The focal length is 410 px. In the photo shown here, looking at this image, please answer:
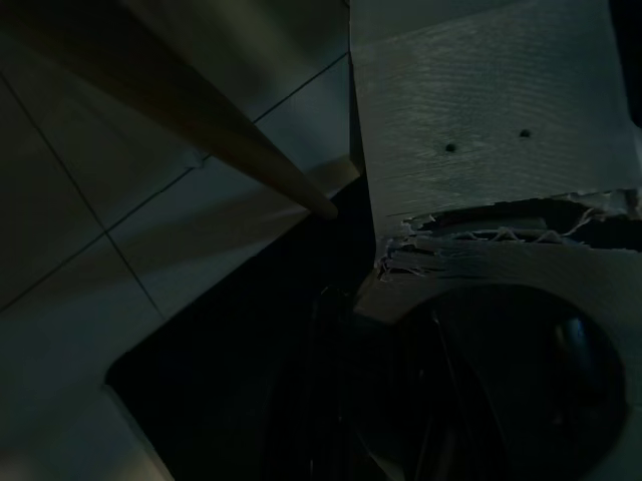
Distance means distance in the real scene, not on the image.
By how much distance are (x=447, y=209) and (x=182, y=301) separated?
59.5cm

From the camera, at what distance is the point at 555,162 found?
0.10m

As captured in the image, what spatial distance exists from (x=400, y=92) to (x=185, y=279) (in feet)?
1.91

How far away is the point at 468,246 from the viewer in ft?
0.33

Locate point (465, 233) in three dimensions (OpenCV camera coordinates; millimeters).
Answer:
(34, -1, 100)

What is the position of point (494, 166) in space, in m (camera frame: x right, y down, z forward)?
(0.043, -0.018, 0.104)

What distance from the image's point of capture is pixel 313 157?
0.62 m

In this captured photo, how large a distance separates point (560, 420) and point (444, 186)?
65mm

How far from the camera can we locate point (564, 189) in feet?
0.32

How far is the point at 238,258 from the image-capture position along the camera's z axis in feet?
2.08

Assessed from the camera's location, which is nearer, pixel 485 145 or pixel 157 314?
pixel 485 145

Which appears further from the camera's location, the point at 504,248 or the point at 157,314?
the point at 157,314

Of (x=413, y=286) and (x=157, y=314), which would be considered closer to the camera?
(x=413, y=286)

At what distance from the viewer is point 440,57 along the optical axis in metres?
0.11

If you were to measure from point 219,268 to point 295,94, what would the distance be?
29.5 centimetres

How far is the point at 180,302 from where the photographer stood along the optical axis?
0.63 m

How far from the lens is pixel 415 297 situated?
0.10 m

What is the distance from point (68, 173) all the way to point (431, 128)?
686 millimetres

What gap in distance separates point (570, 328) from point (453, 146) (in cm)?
5.2

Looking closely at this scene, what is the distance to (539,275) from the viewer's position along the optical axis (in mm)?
93

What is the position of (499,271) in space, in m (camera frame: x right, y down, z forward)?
(0.041, 0.008, 0.096)
